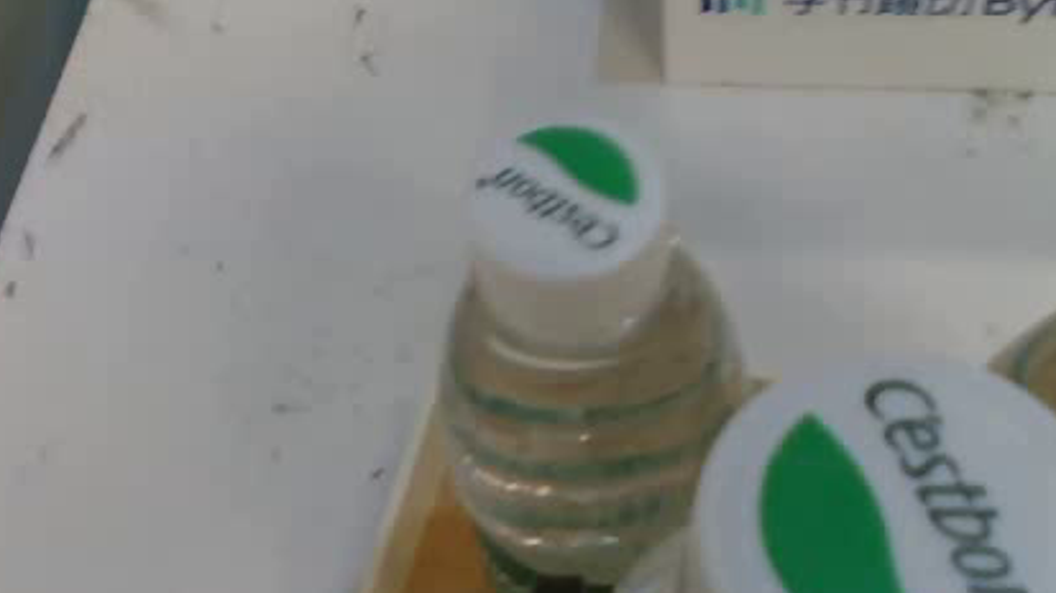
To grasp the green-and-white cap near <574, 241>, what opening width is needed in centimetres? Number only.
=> 2.9
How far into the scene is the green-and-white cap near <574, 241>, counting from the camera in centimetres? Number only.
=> 22.8
